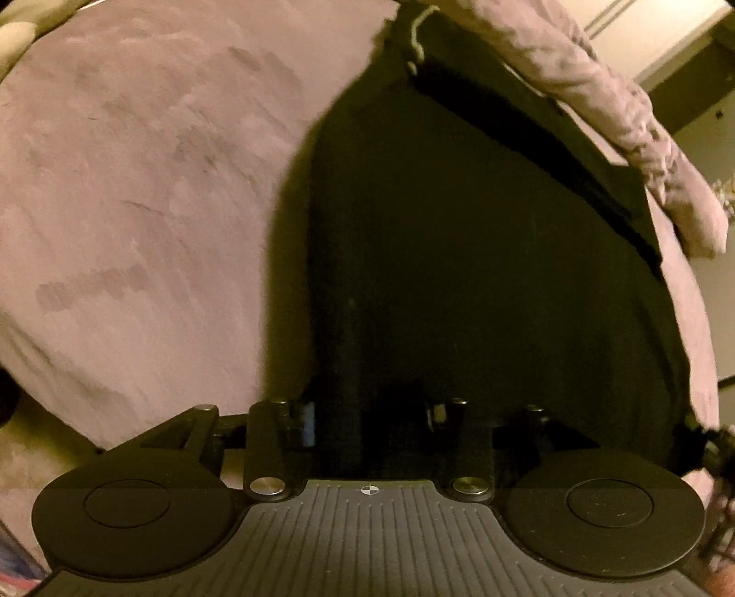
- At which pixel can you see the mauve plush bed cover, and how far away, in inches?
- 138,207, 6.0 inches
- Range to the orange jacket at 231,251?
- This photo doesn't show any orange jacket.
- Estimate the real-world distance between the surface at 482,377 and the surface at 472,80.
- About 10.5 inches apart.
